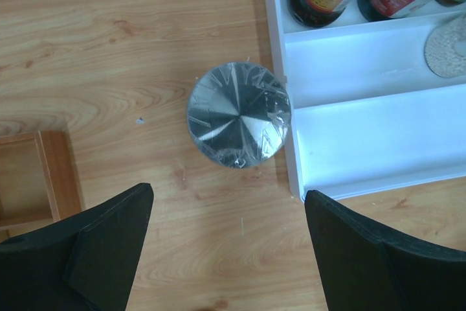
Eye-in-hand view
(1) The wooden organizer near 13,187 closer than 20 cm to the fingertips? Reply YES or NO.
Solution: NO
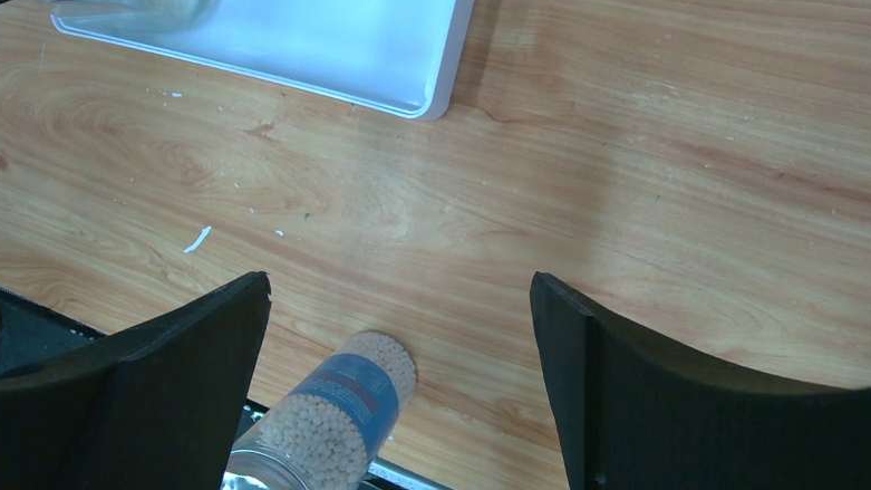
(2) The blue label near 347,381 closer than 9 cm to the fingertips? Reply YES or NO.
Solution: NO
